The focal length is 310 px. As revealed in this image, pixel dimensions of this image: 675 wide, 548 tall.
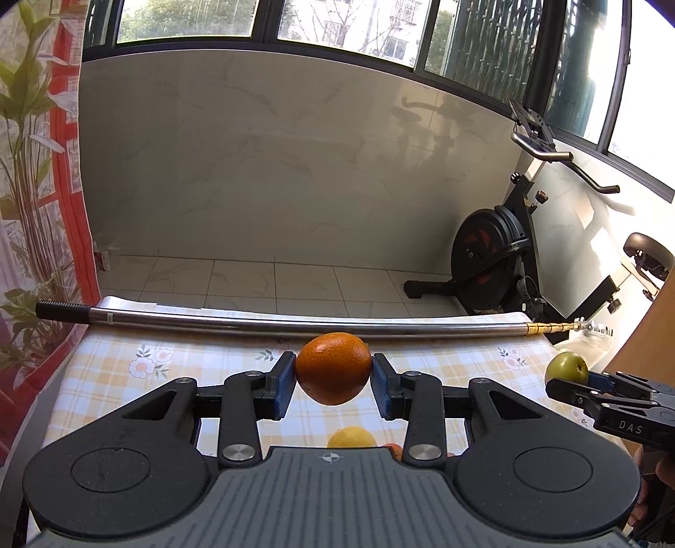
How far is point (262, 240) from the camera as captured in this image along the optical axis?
146.3cm

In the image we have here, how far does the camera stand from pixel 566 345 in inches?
28.09

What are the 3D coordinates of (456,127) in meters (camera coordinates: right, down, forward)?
(0.584, -0.744, 1.274)

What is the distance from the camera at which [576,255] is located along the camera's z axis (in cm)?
107.1

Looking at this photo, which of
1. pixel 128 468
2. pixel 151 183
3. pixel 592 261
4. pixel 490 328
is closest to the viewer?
pixel 128 468

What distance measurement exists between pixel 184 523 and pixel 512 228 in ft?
4.521

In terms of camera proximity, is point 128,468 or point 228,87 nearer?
point 128,468

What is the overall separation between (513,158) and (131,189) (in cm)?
191.2

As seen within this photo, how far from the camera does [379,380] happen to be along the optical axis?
12.0 cm

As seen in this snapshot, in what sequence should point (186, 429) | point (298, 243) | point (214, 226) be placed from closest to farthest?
point (186, 429) < point (214, 226) < point (298, 243)

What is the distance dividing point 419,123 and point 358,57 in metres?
0.406

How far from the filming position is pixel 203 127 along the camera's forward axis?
110.7 cm

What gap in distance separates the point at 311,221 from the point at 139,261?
0.867 metres

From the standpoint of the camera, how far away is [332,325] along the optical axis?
0.498m

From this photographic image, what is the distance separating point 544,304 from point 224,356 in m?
0.965

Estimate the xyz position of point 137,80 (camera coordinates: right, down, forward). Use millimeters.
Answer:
(-799, -842, 907)

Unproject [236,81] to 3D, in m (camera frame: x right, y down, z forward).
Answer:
(-0.379, -0.805, 1.021)

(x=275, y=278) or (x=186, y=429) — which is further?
(x=275, y=278)

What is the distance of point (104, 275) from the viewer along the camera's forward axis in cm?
119.7

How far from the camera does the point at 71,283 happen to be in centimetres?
64.0

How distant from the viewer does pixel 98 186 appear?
1.116m

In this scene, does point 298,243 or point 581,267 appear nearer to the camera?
point 581,267

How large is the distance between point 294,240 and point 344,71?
0.810 meters
